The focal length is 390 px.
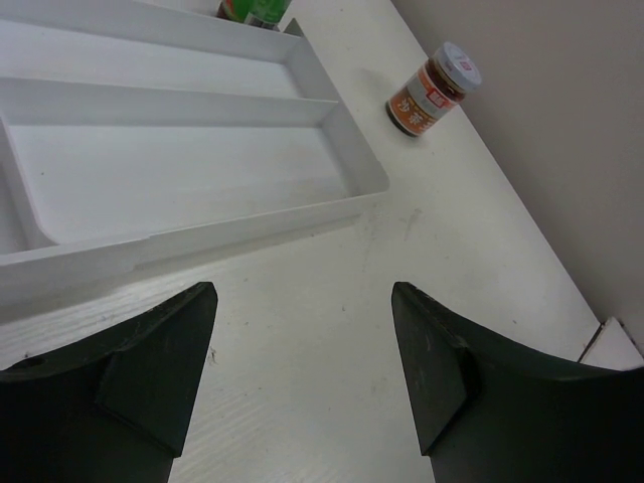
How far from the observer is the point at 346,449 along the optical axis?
0.25 m

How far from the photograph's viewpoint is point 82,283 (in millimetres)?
203

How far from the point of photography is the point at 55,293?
7.65 inches

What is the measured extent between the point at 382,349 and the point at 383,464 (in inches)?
3.11

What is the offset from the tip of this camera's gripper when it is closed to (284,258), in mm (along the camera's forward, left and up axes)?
(138, 17, 9)

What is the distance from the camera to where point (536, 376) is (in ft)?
0.17

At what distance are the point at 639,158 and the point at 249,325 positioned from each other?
60.6 cm

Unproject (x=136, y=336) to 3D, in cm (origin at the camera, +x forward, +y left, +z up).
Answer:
(9.2, 4.2, -2.1)

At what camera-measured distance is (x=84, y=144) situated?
0.770ft

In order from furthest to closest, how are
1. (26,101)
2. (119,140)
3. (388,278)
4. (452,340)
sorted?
(388,278)
(119,140)
(26,101)
(452,340)

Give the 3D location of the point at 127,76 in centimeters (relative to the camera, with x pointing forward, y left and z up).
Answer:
(27.7, 13.3, 12.1)

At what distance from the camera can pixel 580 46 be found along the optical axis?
0.57 m

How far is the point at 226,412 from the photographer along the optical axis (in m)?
0.21

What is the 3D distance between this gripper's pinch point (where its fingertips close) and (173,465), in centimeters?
7.0

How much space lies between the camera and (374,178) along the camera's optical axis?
354 millimetres

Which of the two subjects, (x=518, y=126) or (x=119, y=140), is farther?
(x=518, y=126)

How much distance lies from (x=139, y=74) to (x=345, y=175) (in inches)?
7.50

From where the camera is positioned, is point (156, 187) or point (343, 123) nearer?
point (156, 187)

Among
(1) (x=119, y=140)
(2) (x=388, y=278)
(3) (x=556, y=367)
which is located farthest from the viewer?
(2) (x=388, y=278)

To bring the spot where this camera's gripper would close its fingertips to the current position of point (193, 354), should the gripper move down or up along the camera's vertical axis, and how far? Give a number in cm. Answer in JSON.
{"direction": "down", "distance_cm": 1.8}

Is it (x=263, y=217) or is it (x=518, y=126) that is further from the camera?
(x=518, y=126)

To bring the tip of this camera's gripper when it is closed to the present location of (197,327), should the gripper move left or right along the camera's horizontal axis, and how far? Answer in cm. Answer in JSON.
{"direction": "left", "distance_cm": 3.4}

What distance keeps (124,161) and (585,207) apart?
2.118 ft

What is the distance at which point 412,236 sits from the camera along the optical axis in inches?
15.46

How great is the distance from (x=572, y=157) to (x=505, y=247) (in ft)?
0.74

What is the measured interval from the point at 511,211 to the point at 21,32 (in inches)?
22.71

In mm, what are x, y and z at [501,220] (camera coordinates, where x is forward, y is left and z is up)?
(535, -256, 36)
